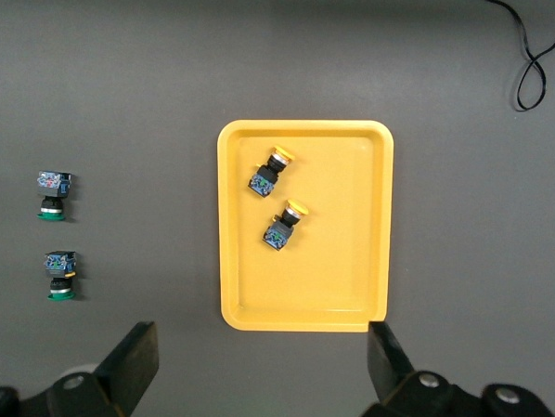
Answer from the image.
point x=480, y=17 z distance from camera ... 53.5 cm
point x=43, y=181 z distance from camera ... 56.9 cm
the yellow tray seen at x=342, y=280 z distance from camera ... 59.7 cm
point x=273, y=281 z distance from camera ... 60.2 cm
